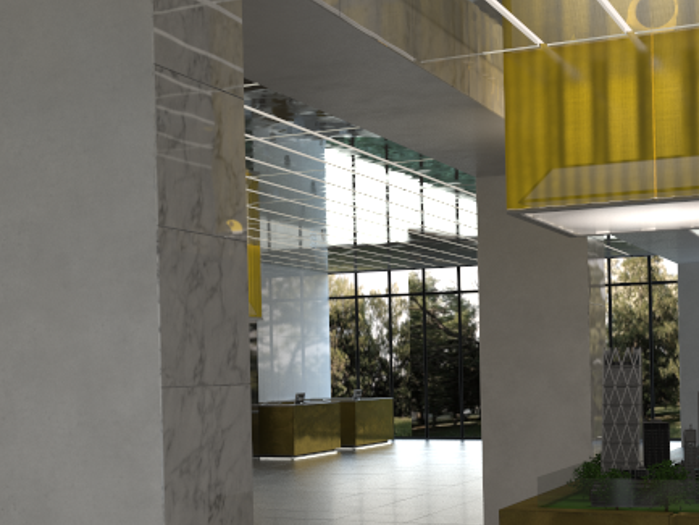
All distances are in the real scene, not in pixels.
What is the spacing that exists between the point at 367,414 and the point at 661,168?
2959cm

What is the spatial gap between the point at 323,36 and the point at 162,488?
5317 mm

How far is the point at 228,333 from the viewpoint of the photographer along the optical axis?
9.41 metres

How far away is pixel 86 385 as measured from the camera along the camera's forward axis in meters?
8.62

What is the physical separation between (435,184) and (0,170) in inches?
728

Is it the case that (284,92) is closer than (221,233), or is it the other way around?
(221,233)

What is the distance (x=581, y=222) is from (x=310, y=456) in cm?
2332

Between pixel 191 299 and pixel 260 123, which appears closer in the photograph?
pixel 191 299

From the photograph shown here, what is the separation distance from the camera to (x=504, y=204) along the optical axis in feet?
72.1

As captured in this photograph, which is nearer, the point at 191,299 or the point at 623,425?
the point at 191,299

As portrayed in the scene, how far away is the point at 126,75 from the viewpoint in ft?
28.4

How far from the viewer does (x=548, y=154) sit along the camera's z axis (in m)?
15.8

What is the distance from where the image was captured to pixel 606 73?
15650mm

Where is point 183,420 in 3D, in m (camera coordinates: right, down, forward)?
(-1.05, 1.00, 8.69)

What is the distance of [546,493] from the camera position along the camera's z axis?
16.2 metres

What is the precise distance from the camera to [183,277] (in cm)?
880

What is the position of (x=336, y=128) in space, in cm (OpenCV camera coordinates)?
(-23, -190, 2025)

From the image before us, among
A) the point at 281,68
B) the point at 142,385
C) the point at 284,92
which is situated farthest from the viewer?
the point at 284,92

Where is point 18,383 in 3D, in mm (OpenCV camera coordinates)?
(-2152, 782, 8793)

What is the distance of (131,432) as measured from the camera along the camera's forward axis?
848 cm

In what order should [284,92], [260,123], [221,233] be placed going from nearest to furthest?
[221,233], [284,92], [260,123]

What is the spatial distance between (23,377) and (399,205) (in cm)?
2169

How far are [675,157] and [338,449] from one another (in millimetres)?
28357
